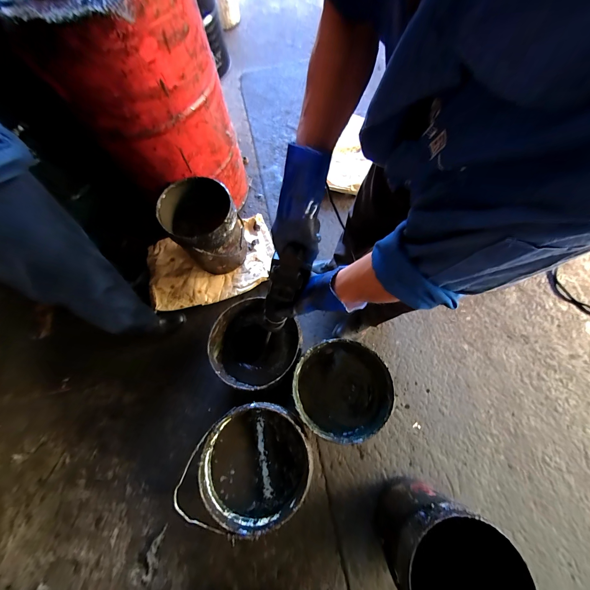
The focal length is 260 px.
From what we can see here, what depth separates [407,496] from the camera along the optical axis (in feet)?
2.806

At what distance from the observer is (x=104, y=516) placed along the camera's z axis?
3.459 ft

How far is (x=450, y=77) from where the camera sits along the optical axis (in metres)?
0.163

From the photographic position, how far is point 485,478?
1044mm

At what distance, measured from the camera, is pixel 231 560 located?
38.22 inches

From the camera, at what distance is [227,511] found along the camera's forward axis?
74.2 cm

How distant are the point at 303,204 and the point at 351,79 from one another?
0.187 m

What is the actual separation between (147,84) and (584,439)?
82.25 inches

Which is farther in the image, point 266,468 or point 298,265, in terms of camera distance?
point 266,468

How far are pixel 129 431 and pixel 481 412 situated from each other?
155.8 centimetres

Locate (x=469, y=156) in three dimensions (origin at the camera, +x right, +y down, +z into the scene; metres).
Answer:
(0.126, -0.100, 0.187)

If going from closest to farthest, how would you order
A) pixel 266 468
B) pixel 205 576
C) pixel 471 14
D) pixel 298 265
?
pixel 471 14 < pixel 298 265 < pixel 266 468 < pixel 205 576

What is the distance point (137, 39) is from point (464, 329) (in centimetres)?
161.8

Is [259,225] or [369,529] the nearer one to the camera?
[369,529]

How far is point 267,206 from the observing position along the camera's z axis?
151.3 cm

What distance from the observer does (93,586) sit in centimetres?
96.8

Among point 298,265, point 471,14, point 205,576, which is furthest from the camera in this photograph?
point 205,576

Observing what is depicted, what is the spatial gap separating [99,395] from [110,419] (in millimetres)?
121

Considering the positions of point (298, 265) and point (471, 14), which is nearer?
point (471, 14)

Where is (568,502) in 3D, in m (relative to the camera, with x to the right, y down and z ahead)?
(1.067, 0.810, 1.004)

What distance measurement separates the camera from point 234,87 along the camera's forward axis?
1912 millimetres

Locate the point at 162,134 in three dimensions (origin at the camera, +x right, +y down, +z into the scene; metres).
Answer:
(-0.472, -0.572, 0.917)

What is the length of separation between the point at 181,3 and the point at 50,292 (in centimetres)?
92.6
